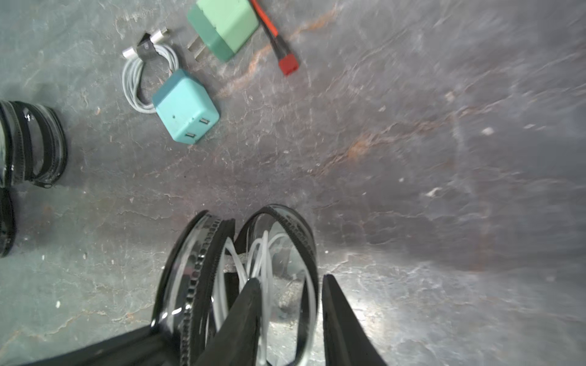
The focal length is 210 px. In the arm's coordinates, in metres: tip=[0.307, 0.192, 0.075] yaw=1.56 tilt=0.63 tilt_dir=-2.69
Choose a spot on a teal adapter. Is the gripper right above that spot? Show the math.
Teal adapter: pixel (188, 113)
Spot straight below the gripper: (315, 256)
Gap right in the image ≈ -0.099 m
Gap up in the image ≈ 0.105 m
Image right, in the arm's axes = (cos(yaw), sin(yaw)) = (cos(1.56), sin(1.56)) = (0.011, 1.000)
Image up, in the arm's axes = (-sin(yaw), cos(yaw)) = (-1.000, 0.011)
Move = gap right × image right + gap up × image up = -0.099 × (0.011, 1.000) + 0.105 × (-1.000, 0.011) = (-0.106, -0.098) m
Target = tip + move = (0.307, 0.192) + (-0.106, -0.098) = (0.201, 0.094) m
Length of the move = √((-0.106)² + (-0.098)²) = 0.144 m
Lined up (within 0.02 m)? 0.144 ≥ 0.02, so no
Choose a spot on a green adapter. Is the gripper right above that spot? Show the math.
Green adapter: pixel (224, 22)
Spot straight below the gripper: (315, 256)
Gap right in the image ≈ -0.065 m
Gap up in the image ≈ 0.169 m
Image right, in the arm's axes = (cos(yaw), sin(yaw)) = (cos(1.56), sin(1.56)) = (0.011, 1.000)
Image up, in the arm's axes = (-sin(yaw), cos(yaw)) = (-1.000, 0.011)
Move = gap right × image right + gap up × image up = -0.065 × (0.011, 1.000) + 0.169 × (-1.000, 0.011) = (-0.170, -0.063) m
Target = tip + move = (0.307, 0.192) + (-0.170, -0.063) = (0.137, 0.129) m
Length of the move = √((-0.170)² + (-0.063)²) = 0.181 m
Lined up (within 0.02 m)? 0.181 ≥ 0.02, so no
